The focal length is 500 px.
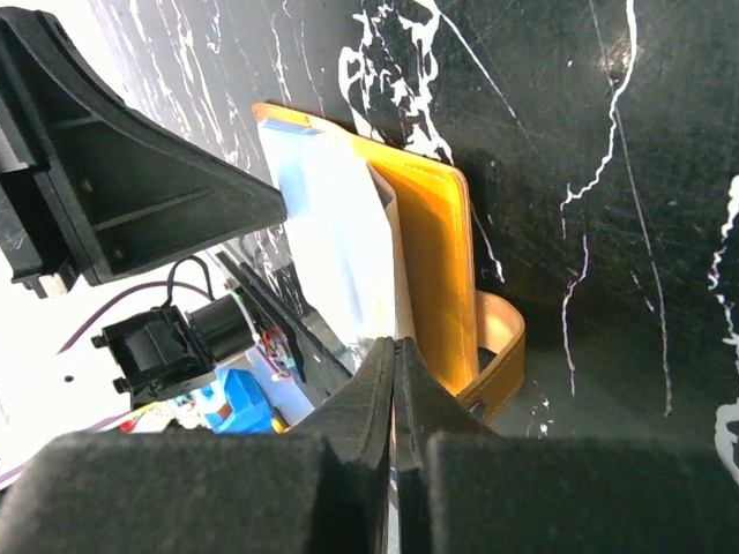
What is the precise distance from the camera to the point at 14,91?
6.98 inches

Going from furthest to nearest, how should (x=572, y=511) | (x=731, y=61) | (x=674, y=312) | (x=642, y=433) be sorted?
(x=642, y=433) → (x=674, y=312) → (x=731, y=61) → (x=572, y=511)

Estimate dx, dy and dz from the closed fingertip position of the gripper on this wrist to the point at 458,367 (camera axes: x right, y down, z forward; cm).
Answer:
(2.3, 1.0, 1.9)

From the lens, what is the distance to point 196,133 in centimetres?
40.5

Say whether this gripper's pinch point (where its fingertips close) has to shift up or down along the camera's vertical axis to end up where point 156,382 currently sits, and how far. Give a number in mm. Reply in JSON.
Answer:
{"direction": "down", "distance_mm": 75}

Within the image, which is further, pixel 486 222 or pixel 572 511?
pixel 486 222

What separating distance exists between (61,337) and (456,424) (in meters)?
0.819

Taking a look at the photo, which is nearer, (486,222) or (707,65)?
(707,65)

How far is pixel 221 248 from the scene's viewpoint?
0.597 metres

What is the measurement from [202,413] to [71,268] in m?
0.804

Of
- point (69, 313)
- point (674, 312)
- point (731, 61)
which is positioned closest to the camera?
point (731, 61)

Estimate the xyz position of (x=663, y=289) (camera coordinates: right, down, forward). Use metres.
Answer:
(0.061, 0.002, 0.100)

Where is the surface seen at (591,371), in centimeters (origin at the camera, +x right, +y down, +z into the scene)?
(6.0, 2.5, 13.0)

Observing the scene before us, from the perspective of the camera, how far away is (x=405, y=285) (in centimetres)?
16.9

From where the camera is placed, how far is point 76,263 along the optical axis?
8.02 inches

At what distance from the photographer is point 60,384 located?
43.9 cm

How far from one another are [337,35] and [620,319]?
0.400ft

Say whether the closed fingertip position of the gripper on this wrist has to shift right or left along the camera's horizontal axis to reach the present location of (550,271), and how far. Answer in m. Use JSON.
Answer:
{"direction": "right", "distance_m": 0.039}

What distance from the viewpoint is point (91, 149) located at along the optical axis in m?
0.199

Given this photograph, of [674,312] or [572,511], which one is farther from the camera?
[674,312]

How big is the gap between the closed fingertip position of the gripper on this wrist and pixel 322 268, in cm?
9.9

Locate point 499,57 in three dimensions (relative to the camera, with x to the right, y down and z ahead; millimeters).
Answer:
(29, -49, 110)

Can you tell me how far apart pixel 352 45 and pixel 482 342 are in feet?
0.338

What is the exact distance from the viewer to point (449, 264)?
153 millimetres

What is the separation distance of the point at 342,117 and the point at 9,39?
11.2 cm

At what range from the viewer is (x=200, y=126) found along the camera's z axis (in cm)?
38.4

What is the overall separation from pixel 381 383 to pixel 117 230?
0.159 m
